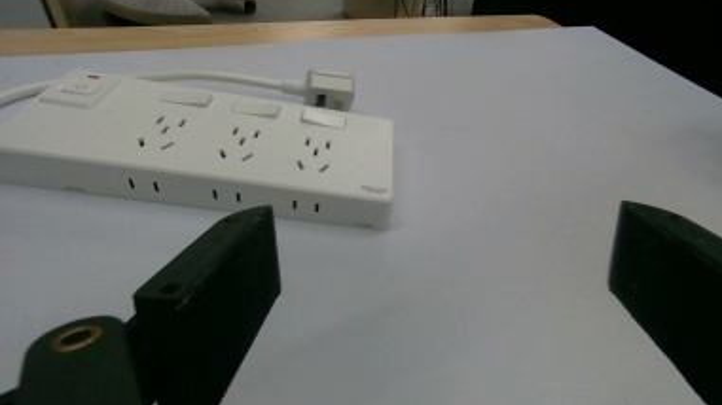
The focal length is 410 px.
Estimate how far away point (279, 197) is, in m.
0.231
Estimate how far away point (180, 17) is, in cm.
156.6
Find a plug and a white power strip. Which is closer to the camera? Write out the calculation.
Plug: pixel (330, 84), depth ~ 30.0 cm
White power strip: pixel (118, 137), depth ~ 22.9 cm
Compare the depths: 22.9 < 30.0
Closer to the camera: white power strip
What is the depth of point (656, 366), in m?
0.217
